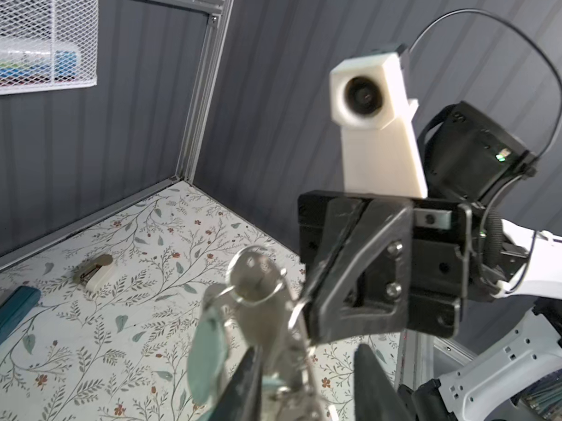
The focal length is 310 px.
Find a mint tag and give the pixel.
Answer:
[204, 353]

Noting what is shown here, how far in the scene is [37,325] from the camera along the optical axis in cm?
53.2

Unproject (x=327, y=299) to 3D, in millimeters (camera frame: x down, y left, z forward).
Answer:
(32, -19, 123)

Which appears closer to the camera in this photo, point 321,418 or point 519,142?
point 321,418

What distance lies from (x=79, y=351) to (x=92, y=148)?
35.2cm

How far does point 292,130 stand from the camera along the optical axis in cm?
77.2

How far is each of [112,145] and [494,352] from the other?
0.786 m

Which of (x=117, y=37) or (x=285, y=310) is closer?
(x=285, y=310)

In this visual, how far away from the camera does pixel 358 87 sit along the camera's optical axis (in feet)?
0.502

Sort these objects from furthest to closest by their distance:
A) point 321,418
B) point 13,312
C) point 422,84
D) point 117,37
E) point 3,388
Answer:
point 422,84, point 117,37, point 13,312, point 3,388, point 321,418

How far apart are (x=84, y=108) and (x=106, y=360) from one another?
1.336ft

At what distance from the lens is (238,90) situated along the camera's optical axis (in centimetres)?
79.6

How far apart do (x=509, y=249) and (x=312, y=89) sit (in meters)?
0.540

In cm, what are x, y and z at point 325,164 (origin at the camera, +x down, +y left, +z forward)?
(-11.0, -11.4, 76.8)

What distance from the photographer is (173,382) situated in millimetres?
535

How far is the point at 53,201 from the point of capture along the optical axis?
644 millimetres

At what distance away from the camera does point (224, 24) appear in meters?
0.731

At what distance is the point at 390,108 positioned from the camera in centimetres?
15.0
